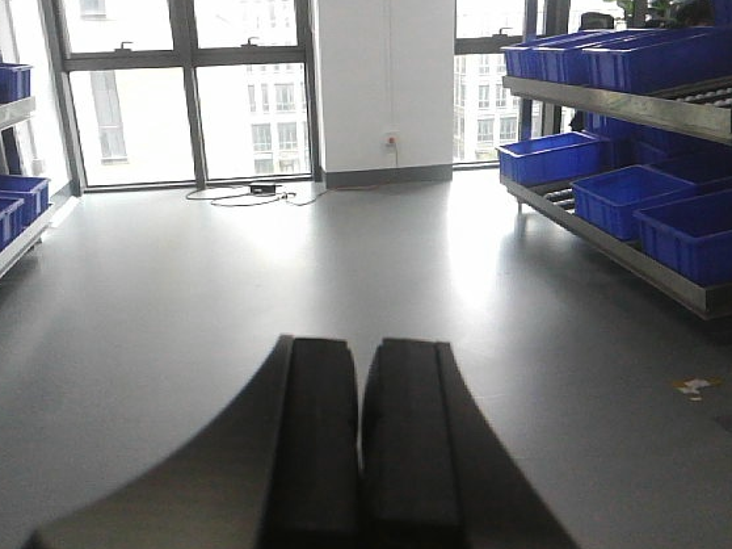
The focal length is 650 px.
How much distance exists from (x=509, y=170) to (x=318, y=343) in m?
3.190

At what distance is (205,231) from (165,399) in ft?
5.070

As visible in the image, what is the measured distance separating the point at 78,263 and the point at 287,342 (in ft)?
10.132

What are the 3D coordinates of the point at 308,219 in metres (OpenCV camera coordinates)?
(-0.300, -0.287, 3.403)

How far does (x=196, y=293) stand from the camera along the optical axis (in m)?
2.540

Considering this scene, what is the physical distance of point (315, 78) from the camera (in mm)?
3872

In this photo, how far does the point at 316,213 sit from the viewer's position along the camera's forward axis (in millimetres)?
3503

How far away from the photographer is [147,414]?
5.882 feet

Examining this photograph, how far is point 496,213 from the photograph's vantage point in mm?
3383

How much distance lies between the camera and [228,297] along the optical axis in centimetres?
250.2

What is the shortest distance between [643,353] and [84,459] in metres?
1.594

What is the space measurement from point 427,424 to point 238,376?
1937 millimetres

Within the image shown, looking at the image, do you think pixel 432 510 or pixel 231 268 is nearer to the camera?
pixel 432 510

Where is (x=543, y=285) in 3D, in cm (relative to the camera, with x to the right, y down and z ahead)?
(67.2, 4.1, 250.0)

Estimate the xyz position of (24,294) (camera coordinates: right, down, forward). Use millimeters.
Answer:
(-1376, 82, 2599)

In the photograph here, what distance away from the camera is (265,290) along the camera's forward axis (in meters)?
2.546

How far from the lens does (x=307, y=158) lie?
4.046 m

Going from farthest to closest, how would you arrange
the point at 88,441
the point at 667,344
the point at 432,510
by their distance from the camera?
the point at 667,344 → the point at 88,441 → the point at 432,510

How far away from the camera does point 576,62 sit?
2.498 m

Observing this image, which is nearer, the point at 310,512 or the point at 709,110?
the point at 310,512

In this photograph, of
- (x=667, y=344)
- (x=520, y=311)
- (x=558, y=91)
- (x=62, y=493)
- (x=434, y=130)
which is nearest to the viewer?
(x=62, y=493)

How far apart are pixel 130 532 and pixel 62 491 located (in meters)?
1.667
